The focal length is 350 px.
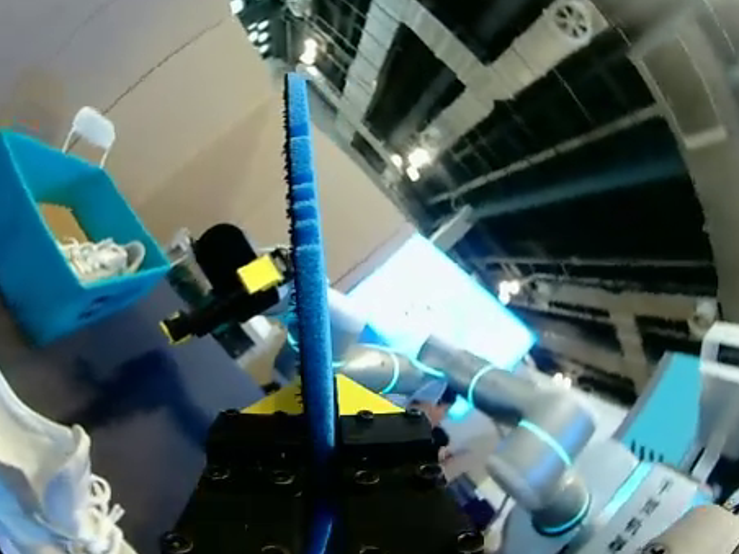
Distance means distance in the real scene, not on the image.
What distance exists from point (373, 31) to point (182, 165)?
4.646 m

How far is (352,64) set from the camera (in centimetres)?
613.0

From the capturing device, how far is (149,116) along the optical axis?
1943 mm

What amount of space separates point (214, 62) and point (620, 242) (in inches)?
231.76

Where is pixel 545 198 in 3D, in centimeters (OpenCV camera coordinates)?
(309.4, -127.2, 536.0)

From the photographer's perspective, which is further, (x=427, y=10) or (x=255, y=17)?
(x=255, y=17)

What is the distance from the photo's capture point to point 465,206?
7.186 m

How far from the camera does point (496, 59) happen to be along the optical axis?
13.304 feet

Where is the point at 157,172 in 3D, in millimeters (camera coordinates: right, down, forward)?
(-1654, -807, 2262)

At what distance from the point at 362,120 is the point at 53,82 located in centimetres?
695.5

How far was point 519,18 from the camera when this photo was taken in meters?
3.328

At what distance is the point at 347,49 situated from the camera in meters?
6.002

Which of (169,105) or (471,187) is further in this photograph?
(471,187)

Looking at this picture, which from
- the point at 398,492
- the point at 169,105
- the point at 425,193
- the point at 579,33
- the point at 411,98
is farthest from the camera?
the point at 425,193

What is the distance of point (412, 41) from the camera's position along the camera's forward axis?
4893 mm

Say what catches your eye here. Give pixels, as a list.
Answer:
- insole (308, 270)
- sneaker (18, 473)

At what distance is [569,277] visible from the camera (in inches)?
239.41

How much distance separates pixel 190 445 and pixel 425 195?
784.0cm
